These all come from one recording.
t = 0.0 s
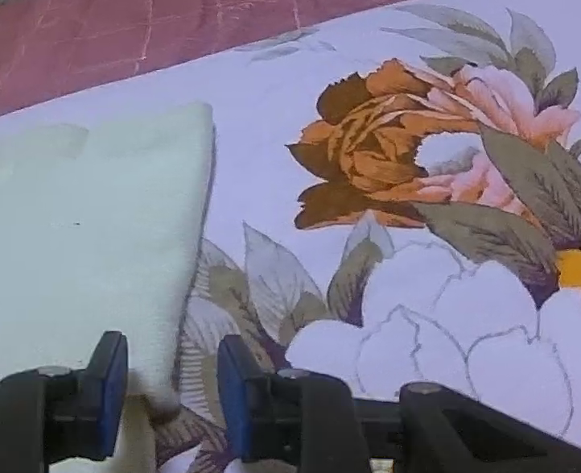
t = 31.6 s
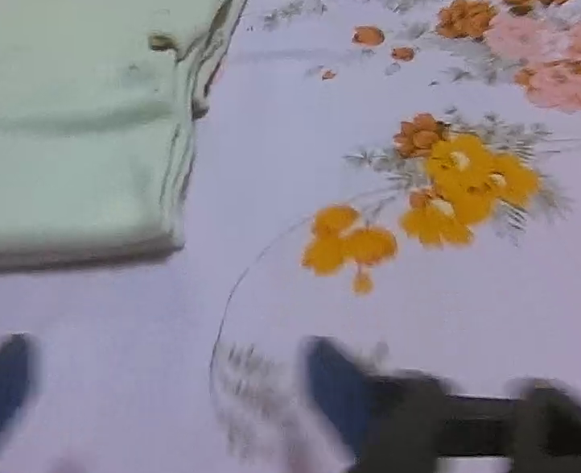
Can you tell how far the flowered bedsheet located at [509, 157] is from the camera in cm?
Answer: That's 27.4 cm.
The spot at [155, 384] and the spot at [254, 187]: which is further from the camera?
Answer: The spot at [254, 187] is the more distant one.
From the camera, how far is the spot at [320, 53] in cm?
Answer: Somewhere near 35.4 cm.
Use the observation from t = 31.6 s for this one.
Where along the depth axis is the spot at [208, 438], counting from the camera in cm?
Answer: Maybe 20.3 cm.
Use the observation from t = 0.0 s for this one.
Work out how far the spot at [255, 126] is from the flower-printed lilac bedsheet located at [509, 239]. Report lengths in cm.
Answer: roughly 13.3 cm
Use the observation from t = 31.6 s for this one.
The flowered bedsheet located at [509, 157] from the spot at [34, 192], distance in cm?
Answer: The distance is about 23.4 cm.
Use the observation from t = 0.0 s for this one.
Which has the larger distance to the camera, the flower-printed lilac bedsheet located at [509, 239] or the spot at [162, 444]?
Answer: The flower-printed lilac bedsheet located at [509, 239].
